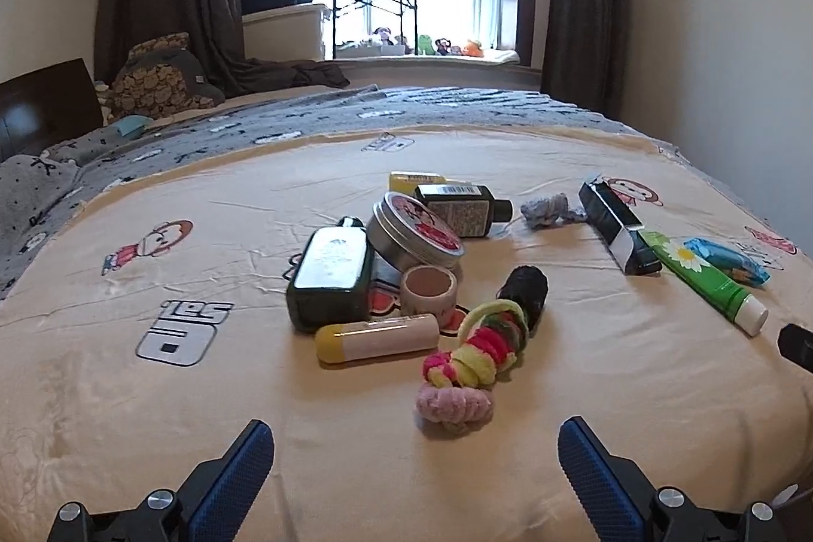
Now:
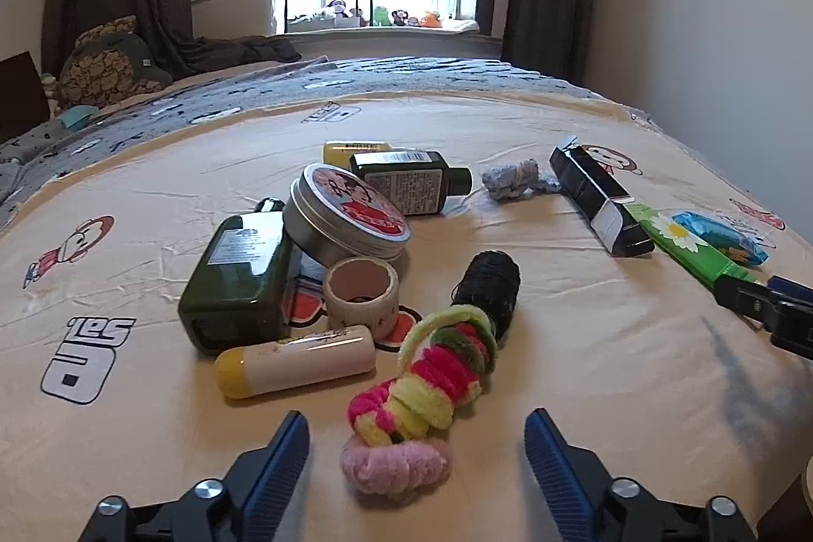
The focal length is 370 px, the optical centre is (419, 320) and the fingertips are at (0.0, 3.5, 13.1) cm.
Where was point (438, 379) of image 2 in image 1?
[486, 347]
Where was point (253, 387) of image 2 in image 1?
[347, 355]
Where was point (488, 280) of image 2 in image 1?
[523, 285]
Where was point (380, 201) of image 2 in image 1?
[440, 224]
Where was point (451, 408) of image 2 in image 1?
[494, 370]
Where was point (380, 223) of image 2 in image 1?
[442, 241]
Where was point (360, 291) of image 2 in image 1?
[428, 289]
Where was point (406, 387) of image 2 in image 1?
[464, 352]
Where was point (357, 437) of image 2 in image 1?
[428, 383]
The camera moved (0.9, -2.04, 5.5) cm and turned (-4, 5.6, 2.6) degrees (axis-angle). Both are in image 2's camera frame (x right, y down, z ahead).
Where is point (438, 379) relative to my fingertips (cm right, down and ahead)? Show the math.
Same point in image 1: (486, 347)
Lens distortion: small
Without the rotation = (486, 347) rotated by (4, -5.6, -2.6) degrees = (450, 319)
Shift in y = 319 - 379 = -60 px
Pixels from centre = 319 - 320 = -1 px
Depth = (focal length * move down - pixels from centre * move ahead) / shift = (370 * (-2.04) - (-1) * 5.5) / (-60) = (-754.8 - (-5.5)) / (-60) = -749.3 / (-60) = 12.5 cm
Right of the camera = (x - centre x) * depth / focal length = (438 - 419) * 12.5 / 370 = 0.6 cm
Down from the camera = (y - centre y) * depth / focal length = (379 - 320) * 12.5 / 370 = 2.0 cm
Offset = (right, down, depth) - fingertips = (0.6, 2.0, 12.5) - (0.0, 3.5, 13.1) = (0.6, -1.5, -0.6) cm
Would closing now pinch that exact spot? maybe
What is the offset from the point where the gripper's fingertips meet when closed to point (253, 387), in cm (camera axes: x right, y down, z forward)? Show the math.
Same point in image 1: (347, 355)
Lens distortion: too large to triangulate
Depth by eye ~ 13.3 cm
Right of the camera ~ -6.5 cm
Down from the camera ~ 2.6 cm
Offset = (right, down, depth) - fingertips = (-6.5, 2.6, 13.3) - (0.0, 3.5, 13.1) = (-6.5, -0.9, 0.2) cm
Would closing now pinch that exact spot? no
